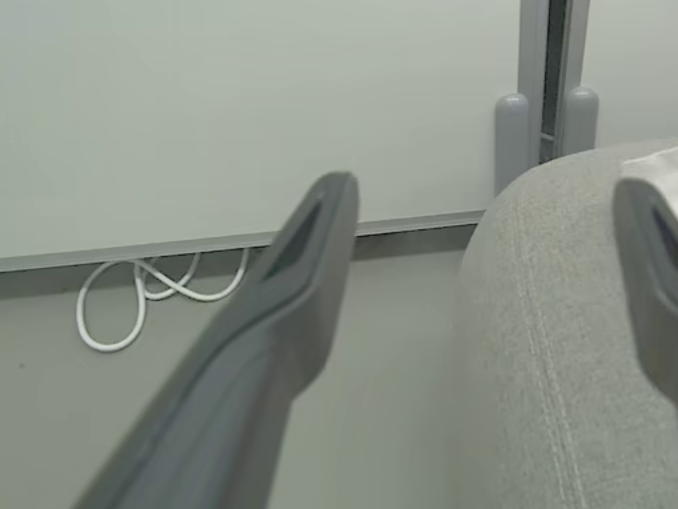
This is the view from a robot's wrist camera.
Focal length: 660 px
Operator: At what distance from the camera does point column 364, row 415 appear? Use mm.
Robot: 706
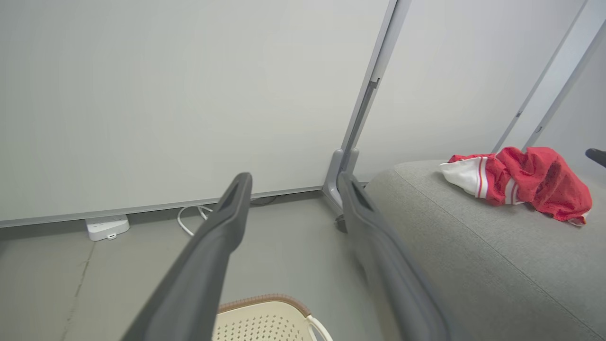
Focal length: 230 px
Operator: At what distance from the camera does point column 517, row 14 appear? Use mm.
Robot: 840
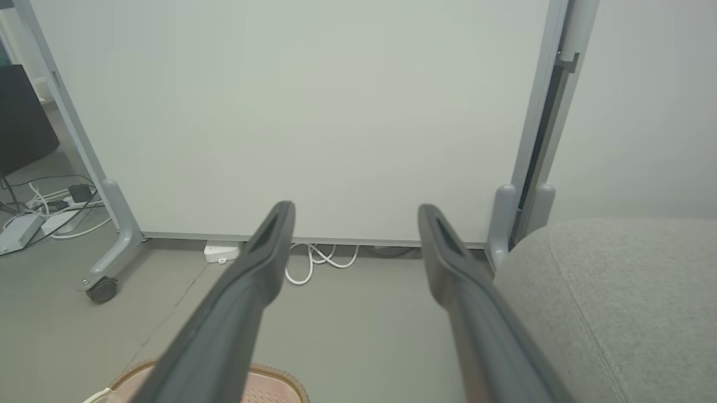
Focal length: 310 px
Operator: At what distance from the camera does point column 576, row 313 appear? Use mm.
Robot: 279
